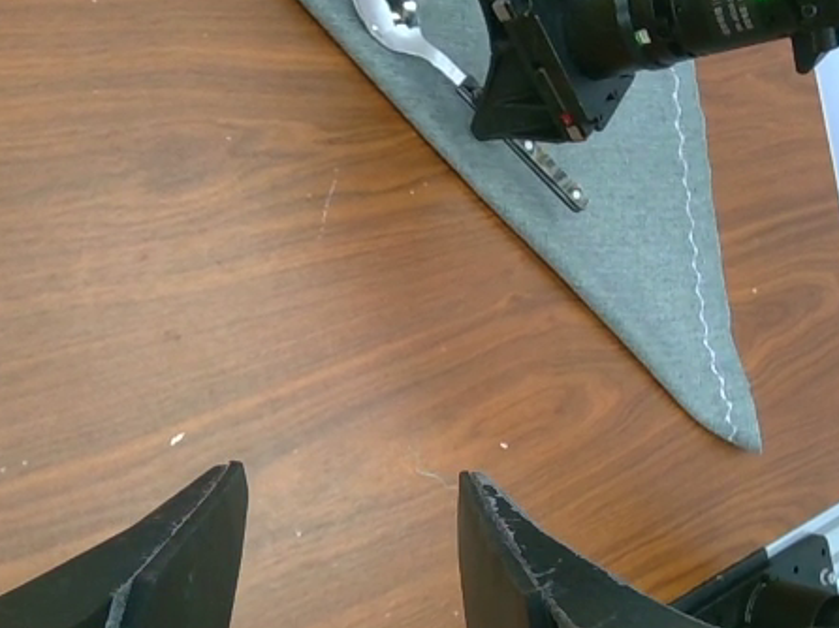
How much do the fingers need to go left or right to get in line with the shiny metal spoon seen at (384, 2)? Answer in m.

Right by 0.007 m

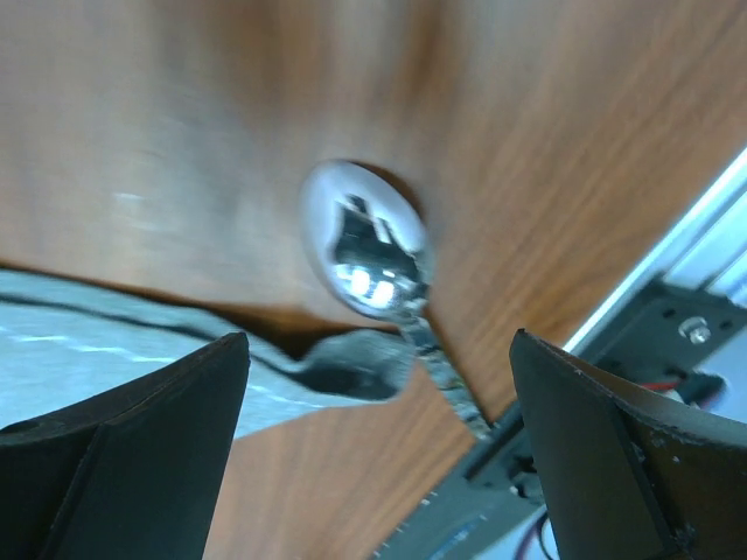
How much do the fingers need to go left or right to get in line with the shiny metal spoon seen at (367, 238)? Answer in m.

Left by 0.004 m

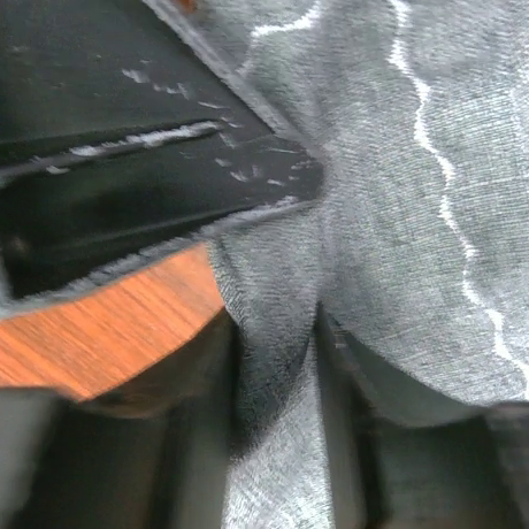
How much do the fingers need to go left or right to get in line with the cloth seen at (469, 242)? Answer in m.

Right by 0.056 m

